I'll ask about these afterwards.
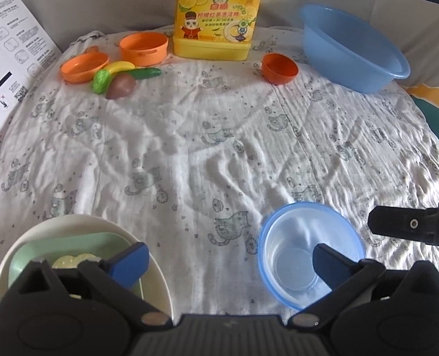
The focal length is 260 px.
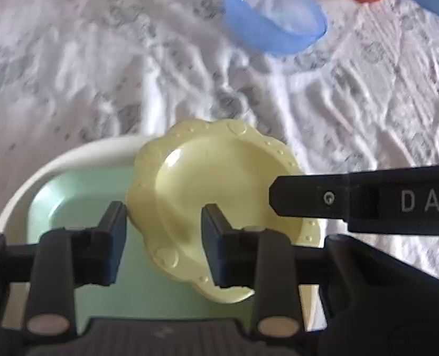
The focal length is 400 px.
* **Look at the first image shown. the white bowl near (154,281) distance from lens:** 0.194 m
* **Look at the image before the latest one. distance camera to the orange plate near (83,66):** 0.401 m
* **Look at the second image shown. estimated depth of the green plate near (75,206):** 0.231 m
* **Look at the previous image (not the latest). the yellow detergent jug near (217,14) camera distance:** 0.380 m
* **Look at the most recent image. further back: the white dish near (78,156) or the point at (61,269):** the white dish near (78,156)
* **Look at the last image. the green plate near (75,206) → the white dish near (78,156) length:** 0.032 m
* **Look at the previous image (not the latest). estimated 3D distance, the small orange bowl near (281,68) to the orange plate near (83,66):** 0.368 m
